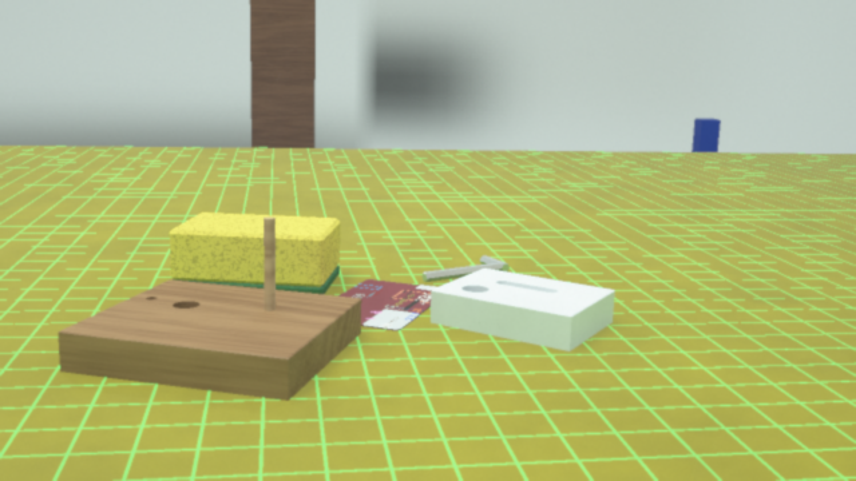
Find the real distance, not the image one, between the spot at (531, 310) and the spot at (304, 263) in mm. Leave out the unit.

138

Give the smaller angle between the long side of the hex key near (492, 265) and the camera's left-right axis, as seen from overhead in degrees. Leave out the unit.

33

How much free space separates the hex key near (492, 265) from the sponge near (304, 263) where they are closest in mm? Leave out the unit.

51

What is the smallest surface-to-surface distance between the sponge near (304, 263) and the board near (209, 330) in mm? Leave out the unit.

41

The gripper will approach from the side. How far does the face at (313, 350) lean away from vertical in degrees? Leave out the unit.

0

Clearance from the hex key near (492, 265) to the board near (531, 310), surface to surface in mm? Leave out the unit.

43

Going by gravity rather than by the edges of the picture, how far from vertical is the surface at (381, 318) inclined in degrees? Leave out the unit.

90

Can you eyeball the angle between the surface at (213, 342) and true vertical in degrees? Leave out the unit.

89

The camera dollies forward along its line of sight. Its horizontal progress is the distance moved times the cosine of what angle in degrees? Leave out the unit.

12

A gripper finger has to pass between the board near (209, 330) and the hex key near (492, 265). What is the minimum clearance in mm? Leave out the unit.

107

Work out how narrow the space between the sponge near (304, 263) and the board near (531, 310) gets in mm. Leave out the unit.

73

